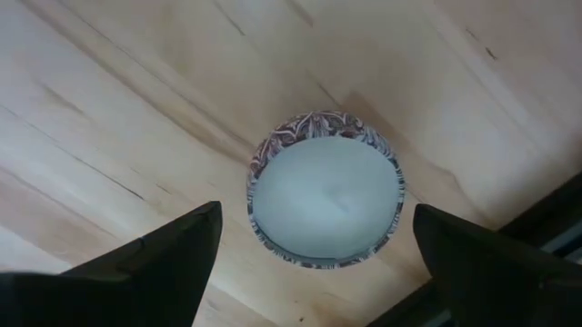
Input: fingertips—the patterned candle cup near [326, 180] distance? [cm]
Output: Approximately 1.4 cm.
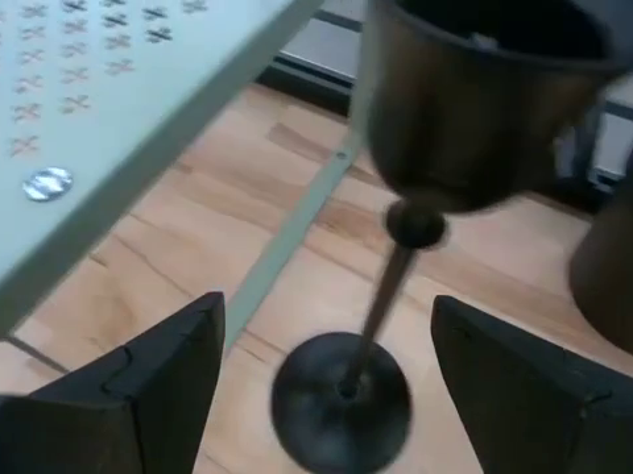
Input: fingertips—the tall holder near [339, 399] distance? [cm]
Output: Approximately 11.2 cm.
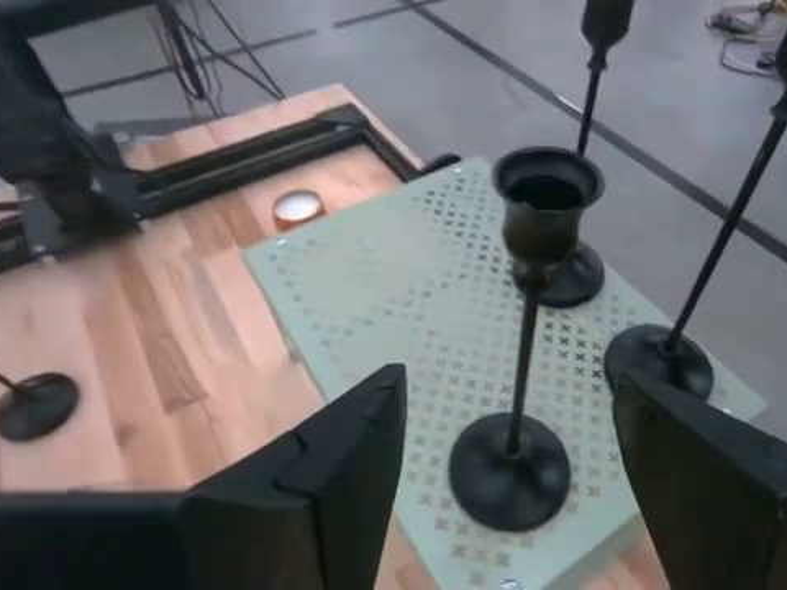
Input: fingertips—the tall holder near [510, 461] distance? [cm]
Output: Approximately 19.0 cm.
